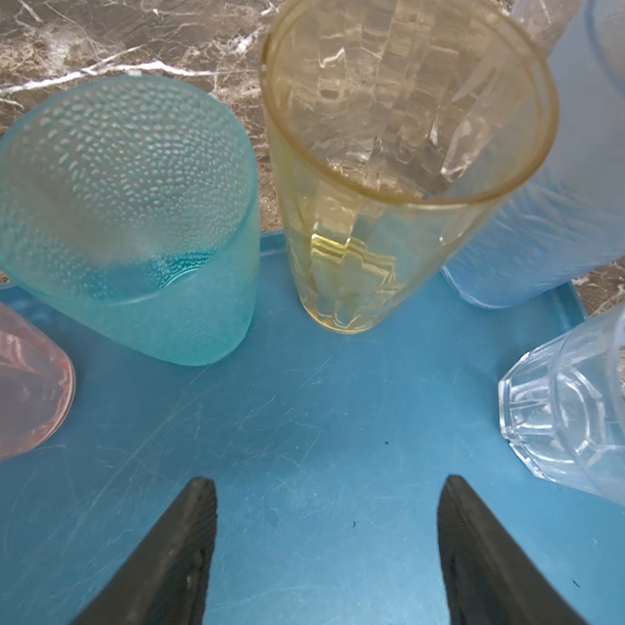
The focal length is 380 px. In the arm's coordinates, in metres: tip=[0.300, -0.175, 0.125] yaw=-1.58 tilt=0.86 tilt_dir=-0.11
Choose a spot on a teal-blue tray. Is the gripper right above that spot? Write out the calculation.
Teal-blue tray: at (316, 404)
Spot straight below the gripper: (299, 477)
Offset right in the picture ~ 0.009 m
Offset up in the picture ~ 0.034 m
Picture right, in the arm's axes = (cos(yaw), sin(yaw)) = (cos(-1.58), sin(-1.58)) = (-0.009, -1.000)
Picture up, in the arm's axes = (-sin(yaw), cos(yaw)) = (1.000, -0.009)
Move = offset right * picture right + offset up * picture up = 0.009 * (-0.009, -1.000) + 0.034 * (1.000, -0.009) = (0.034, -0.009) m
New position = tip + move = (0.300, -0.175) + (0.034, -0.009) = (0.334, -0.184) m
Length of the move = sqrt(0.034**2 + (-0.009)**2) = 0.035 m
Lined up (within 0.02 m)? 0.035 >= 0.02, so no
